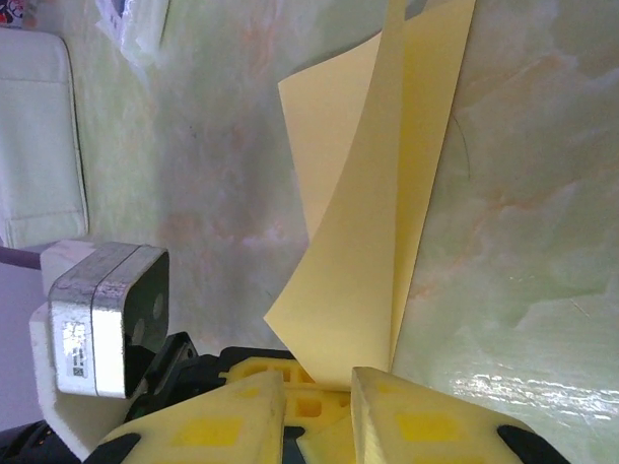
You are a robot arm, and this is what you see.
| the label at x=71, y=346 z-depth | 11.8 cm |
| the spot at pixel x=591, y=160 vs the spot at pixel x=146, y=276 farther | the spot at pixel x=146, y=276 |
| the spot at pixel x=82, y=306 or the spot at pixel x=16, y=23 in front | the spot at pixel x=82, y=306 |
| the spot at pixel x=194, y=388 behind the spot at pixel x=505, y=412 (depth) | 3.6 cm |
